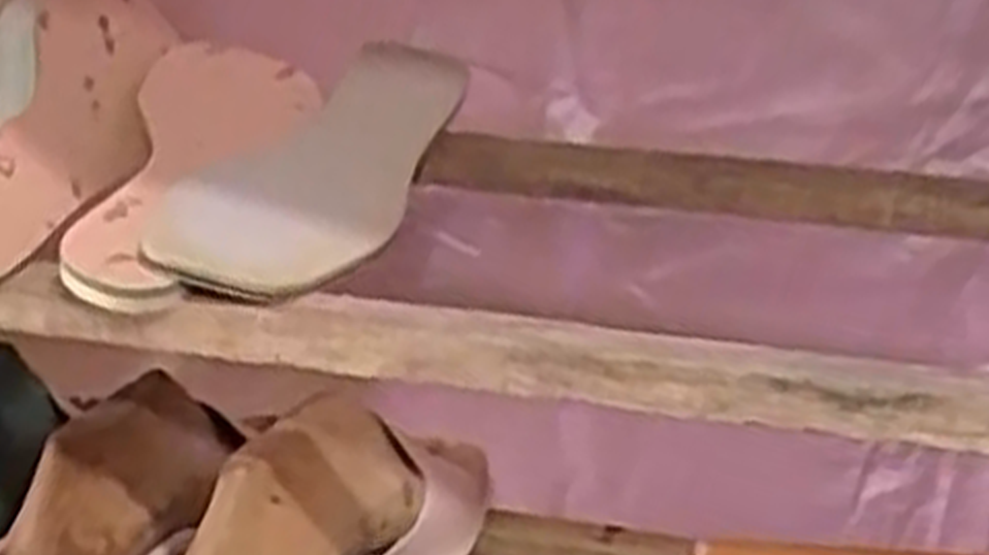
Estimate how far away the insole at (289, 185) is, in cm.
70.3
